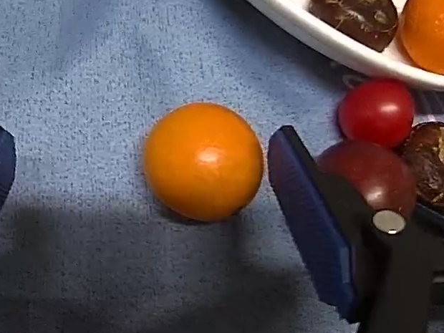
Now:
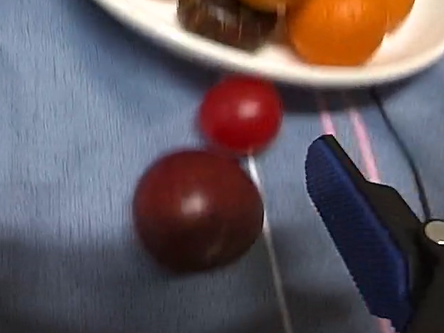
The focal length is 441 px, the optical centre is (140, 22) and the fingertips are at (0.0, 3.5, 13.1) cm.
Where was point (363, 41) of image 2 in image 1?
out of view
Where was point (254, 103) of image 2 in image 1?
[394, 104]
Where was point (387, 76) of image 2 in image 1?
out of view
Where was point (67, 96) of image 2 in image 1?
[218, 91]
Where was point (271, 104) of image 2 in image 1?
[407, 106]
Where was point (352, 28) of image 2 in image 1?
out of view
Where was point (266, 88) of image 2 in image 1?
[403, 90]
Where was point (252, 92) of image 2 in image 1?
[392, 93]
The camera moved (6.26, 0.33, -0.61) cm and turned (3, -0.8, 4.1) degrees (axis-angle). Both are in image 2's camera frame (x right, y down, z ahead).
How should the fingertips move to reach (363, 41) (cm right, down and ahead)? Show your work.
Same point in image 1: out of view, so can't triangulate
Depth by eye ≈ 16.1 cm
Right of the camera ≈ 8.9 cm
Down from the camera ≈ 0.8 cm
Offset = (right, down, depth) - fingertips = (8.9, 0.8, 16.1) - (0.0, 3.5, 13.1) = (8.9, -2.7, 3.0) cm
Between the fingers? no
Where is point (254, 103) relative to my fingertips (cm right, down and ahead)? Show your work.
Same point in image 1: (394, 104)
Lens distortion: too large to triangulate
Depth by eye ≈ 14.7 cm
Right of the camera = (x - centre x) * depth / focal length = (254 - 140) * 14.7 / 441 = 3.8 cm
Down from the camera = (y - centre y) * depth / focal length = (103 - 22) * 14.7 / 441 = 2.7 cm
Offset = (right, down, depth) - fingertips = (3.8, 2.7, 14.7) - (0.0, 3.5, 13.1) = (3.8, -0.8, 1.6) cm
Between the fingers? no
